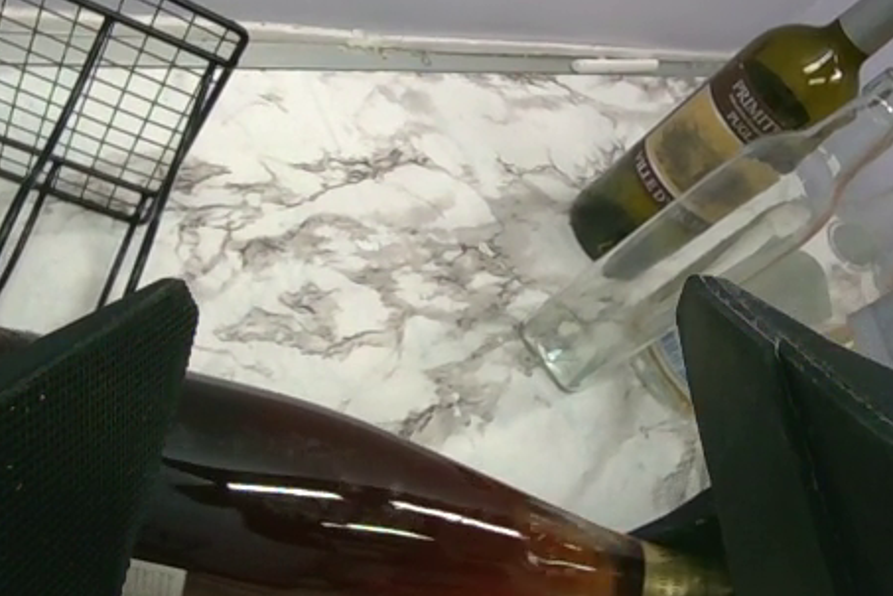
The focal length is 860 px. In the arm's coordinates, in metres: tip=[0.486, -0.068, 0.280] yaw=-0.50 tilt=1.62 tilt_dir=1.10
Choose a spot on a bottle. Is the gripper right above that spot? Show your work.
Bottle: pixel (381, 514)
Spot straight below the gripper: (186, 549)
Error right in the picture ≈ 0.054 m
Error up in the picture ≈ 0.018 m
Picture right, in the arm's axes = (cos(yaw), sin(yaw)) = (cos(-0.50), sin(-0.50)) = (0.878, -0.479)
Picture up, in the arm's axes = (-sin(yaw), cos(yaw)) = (0.479, 0.878)
Move = error right × picture right + error up × picture up = 0.054 × (0.878, -0.479) + 0.018 × (0.479, 0.878) = (0.056, -0.010) m
New position = tip + move = (0.486, -0.068) + (0.056, -0.010) = (0.542, -0.078) m
Length of the move = √(0.056² + (-0.010)²) = 0.057 m
Lined up (within 0.02 m)? 0.057 ≥ 0.02, so no
